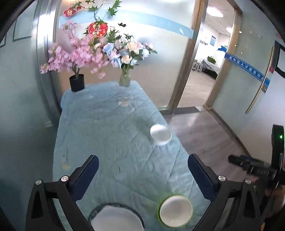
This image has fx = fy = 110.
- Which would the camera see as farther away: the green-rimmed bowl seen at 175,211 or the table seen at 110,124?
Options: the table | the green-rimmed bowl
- the table
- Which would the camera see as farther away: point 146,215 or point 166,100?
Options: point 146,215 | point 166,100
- point 166,100
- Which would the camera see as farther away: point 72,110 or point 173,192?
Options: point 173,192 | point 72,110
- point 72,110
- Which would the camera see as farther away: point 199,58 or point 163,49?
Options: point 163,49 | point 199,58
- point 199,58
